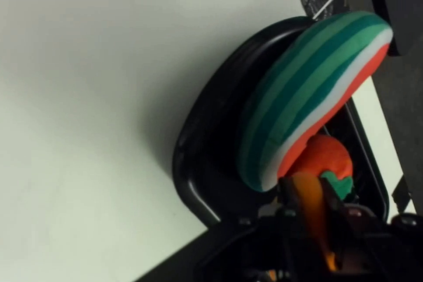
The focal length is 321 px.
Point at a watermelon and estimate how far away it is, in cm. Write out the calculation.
Pixel: (306, 100)
Opposite edges: (272, 65), (331, 116)
Apparent span = √((331 - 272)² + (116 - 65)²) = 78 px
Actual span ≈ 4.5 cm
Distance = focal length · actual span / apparent span = 321 · 4.5 / 78 = 18.5 cm
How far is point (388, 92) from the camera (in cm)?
198.7
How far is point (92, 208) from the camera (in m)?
0.174
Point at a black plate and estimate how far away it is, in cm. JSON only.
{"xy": [220, 173], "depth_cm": 21.7}
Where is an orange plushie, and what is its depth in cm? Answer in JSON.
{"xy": [312, 206], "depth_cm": 14.5}
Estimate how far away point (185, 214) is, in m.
0.212
